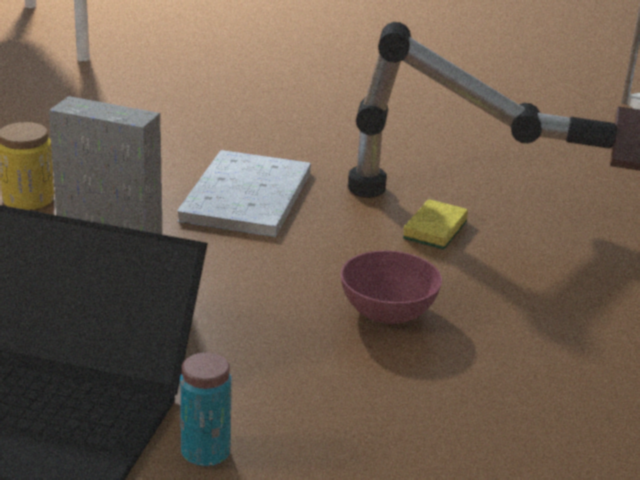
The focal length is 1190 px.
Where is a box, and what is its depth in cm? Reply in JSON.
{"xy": [107, 163], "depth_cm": 181.9}
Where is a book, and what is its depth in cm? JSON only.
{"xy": [245, 193], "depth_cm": 202.8}
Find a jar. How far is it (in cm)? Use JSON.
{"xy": [205, 409], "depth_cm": 139.3}
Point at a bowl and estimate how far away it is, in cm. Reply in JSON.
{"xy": [390, 285], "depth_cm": 180.0}
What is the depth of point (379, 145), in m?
2.051
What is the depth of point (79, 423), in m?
1.481
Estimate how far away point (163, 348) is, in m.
1.554
